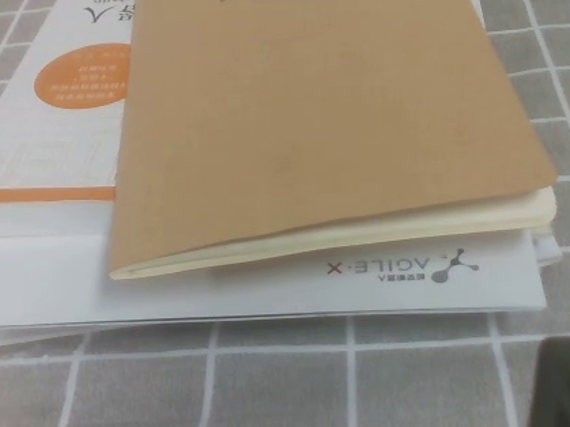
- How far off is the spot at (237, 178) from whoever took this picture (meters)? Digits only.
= 0.288
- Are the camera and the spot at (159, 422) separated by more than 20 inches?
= no
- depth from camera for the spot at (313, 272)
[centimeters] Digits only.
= 28.8
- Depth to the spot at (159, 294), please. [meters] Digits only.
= 0.293
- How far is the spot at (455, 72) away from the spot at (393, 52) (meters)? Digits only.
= 0.028
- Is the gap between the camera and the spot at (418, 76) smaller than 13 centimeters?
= no
